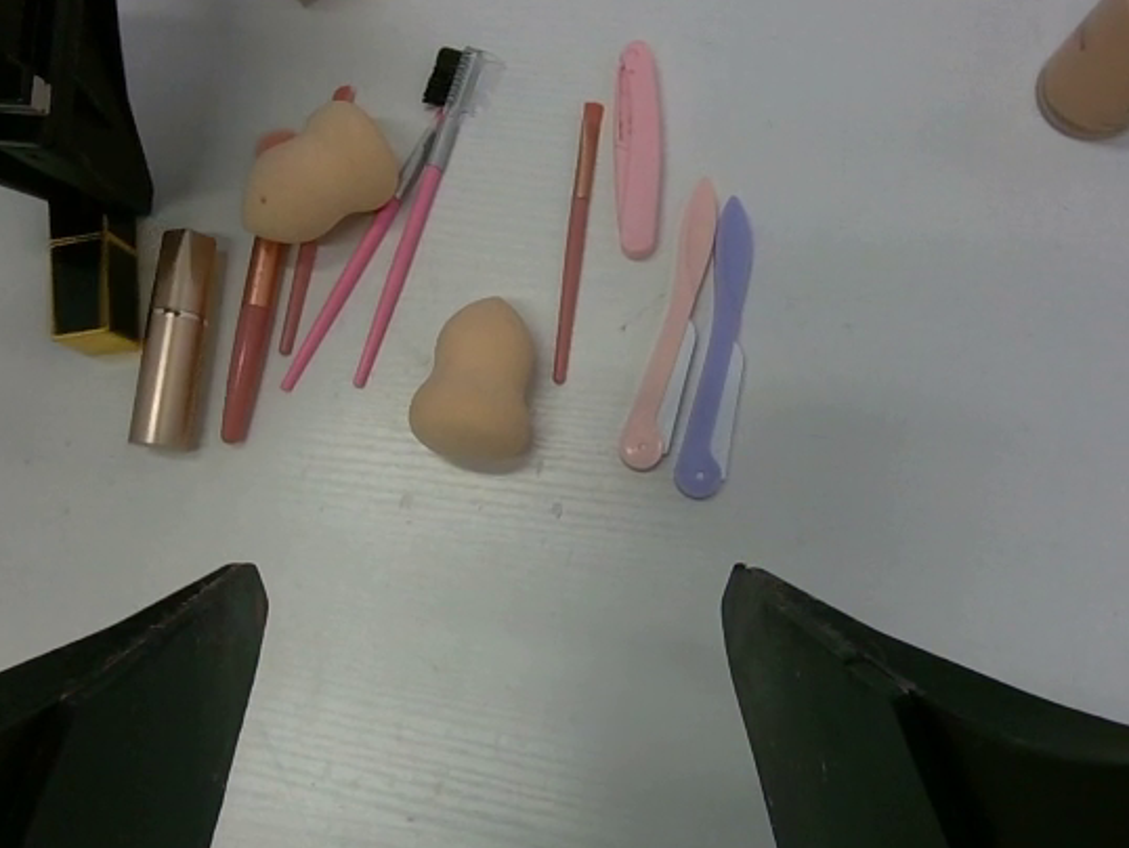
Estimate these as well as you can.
If this photo were turned upside down, would the tan bottle @ (1104, 78) show up to the right or left of the rose-gold tube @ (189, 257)?
Answer:
left
After rotating the image 360 degrees, does the rose-gold tube appear to the left of the tan bottle @ (1104, 78)?
Answer:
yes
Reading the photo row by row from the bottom, which of the rose-gold tube or the tan bottle @ (1104, 78) would you reach first?
Answer:
the rose-gold tube
